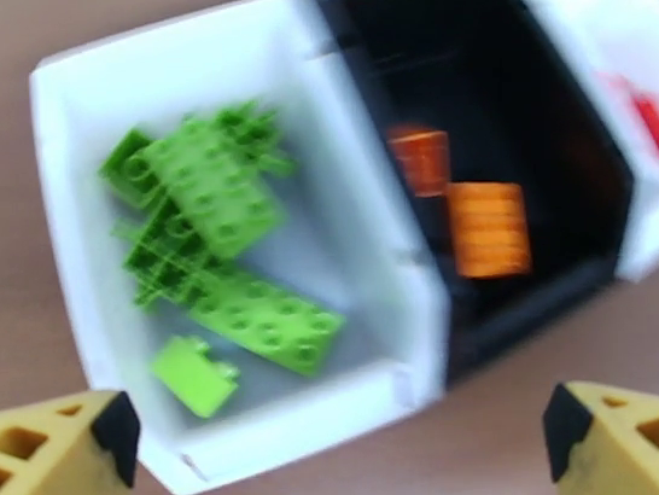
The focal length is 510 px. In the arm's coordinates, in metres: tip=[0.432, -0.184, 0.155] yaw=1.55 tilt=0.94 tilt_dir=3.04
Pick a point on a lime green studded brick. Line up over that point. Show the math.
Lime green studded brick: at (203, 383)
Spot straight below the gripper: (304, 421)
Gap right in the picture ~ -0.039 m
Gap up in the picture ~ 0.014 m
Picture right, in the arm's axes = (cos(yaw), sin(yaw)) = (cos(1.55), sin(1.55)) = (0.021, 1.000)
Picture up, in the arm's axes = (-sin(yaw), cos(yaw)) = (-1.000, 0.021)
Move = gap right * picture right + gap up * picture up = -0.039 * (0.021, 1.000) + 0.014 * (-1.000, 0.021) = (-0.015, -0.039) m
Goal = tip + move = (0.432, -0.184) + (-0.015, -0.039) = (0.417, -0.223) m
Distance to move = sqrt((-0.015)**2 + (-0.039)**2) = 0.042 m
Lined up already (within 0.02 m)? 0.042 >= 0.02, so no
